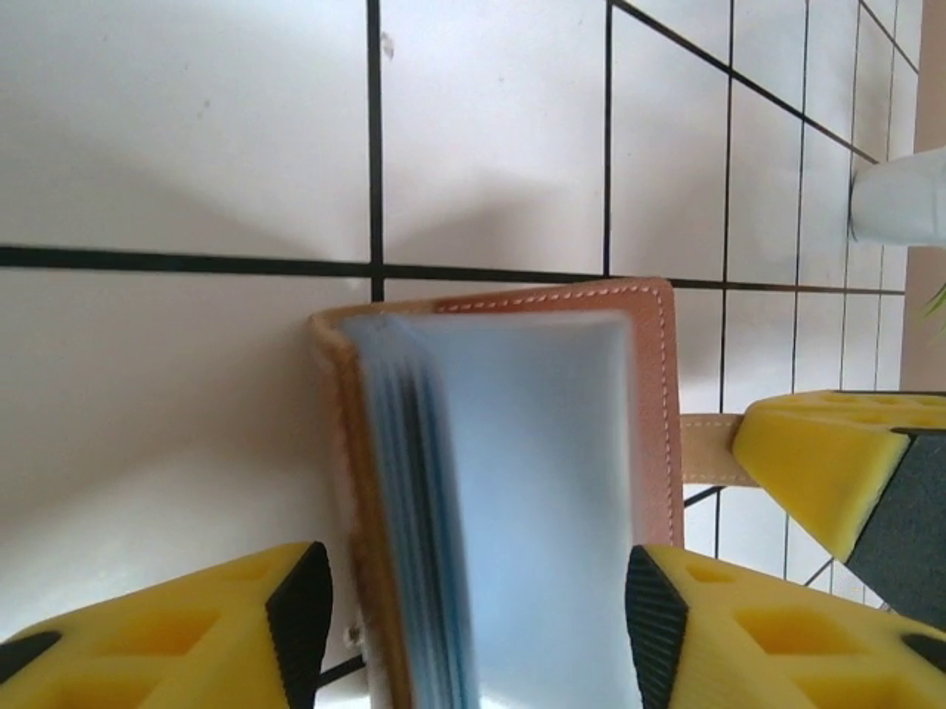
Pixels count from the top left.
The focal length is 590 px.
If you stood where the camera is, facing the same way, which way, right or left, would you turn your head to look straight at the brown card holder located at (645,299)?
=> right
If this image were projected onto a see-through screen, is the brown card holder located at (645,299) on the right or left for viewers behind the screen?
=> left
